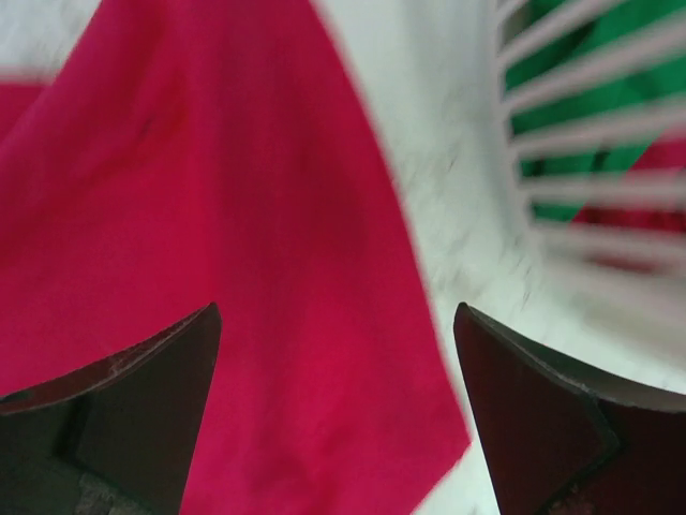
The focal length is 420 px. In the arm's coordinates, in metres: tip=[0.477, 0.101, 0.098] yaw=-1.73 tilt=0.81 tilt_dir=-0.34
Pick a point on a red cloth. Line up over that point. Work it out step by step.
Red cloth: pixel (196, 165)
Where the gripper would land: (309, 287)
Offset right in the picture ≈ -0.057 m
Offset up in the picture ≈ 0.063 m
Picture right, in the arm's axes = (cos(yaw), sin(yaw)) = (cos(-1.73), sin(-1.73)) = (-0.159, -0.987)
Picture up, in the arm's axes = (-sin(yaw), cos(yaw)) = (0.987, -0.159)
Move = offset right × picture right + offset up × picture up = -0.057 × (-0.159, -0.987) + 0.063 × (0.987, -0.159) = (0.071, 0.046) m
Goal = tip + move = (0.477, 0.101) + (0.071, 0.046) = (0.548, 0.147) m
Distance to move = √(0.071² + 0.046²) = 0.085 m
Lined up before moving (within 0.02 m)? 0.085 ≥ 0.02, so no
